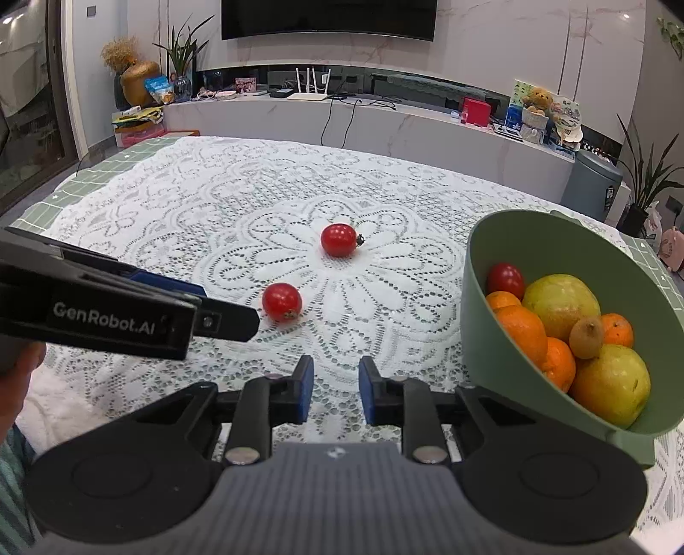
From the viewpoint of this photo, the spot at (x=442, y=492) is 0.044 m away.
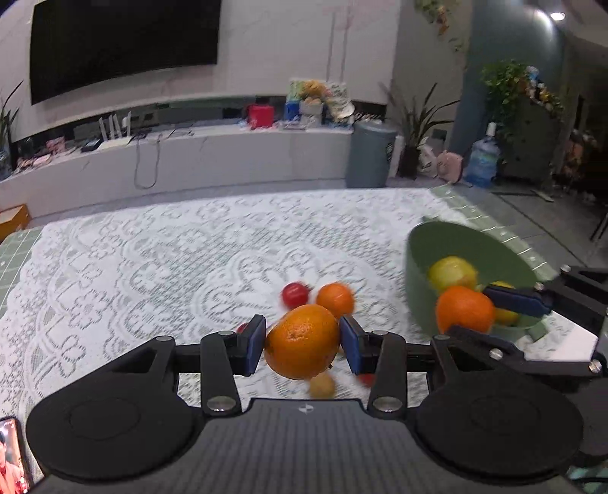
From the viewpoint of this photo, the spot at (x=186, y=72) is 1.279 m away.
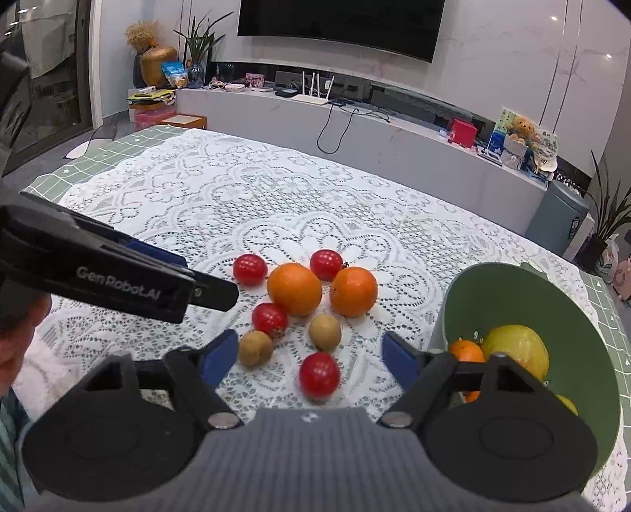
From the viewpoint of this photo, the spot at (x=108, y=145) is 0.526 m away.
